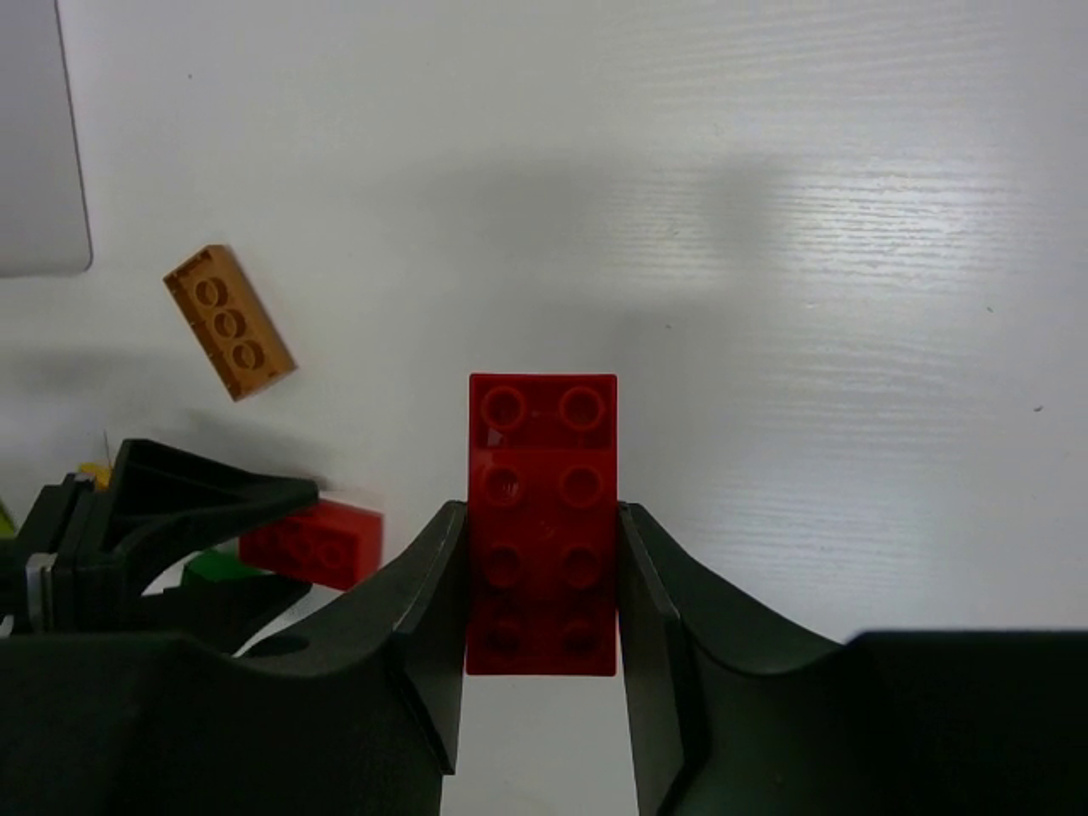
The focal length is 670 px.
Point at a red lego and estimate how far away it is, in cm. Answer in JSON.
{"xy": [541, 429], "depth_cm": 14.0}
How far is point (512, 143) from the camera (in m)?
0.255
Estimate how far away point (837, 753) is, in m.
0.042
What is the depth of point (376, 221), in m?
0.278
